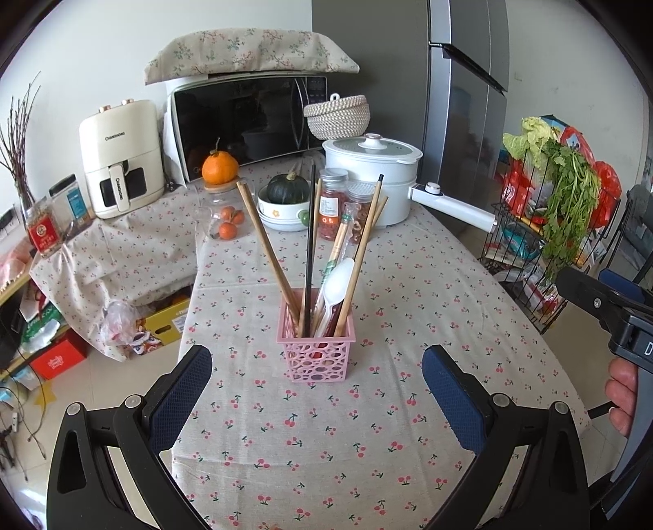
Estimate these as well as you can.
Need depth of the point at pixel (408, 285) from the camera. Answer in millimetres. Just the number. 434
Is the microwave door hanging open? No, it's closed
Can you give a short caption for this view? Utensils in a pink basket on a floral-covered kitchen table
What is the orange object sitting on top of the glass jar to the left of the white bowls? A small pumpkin
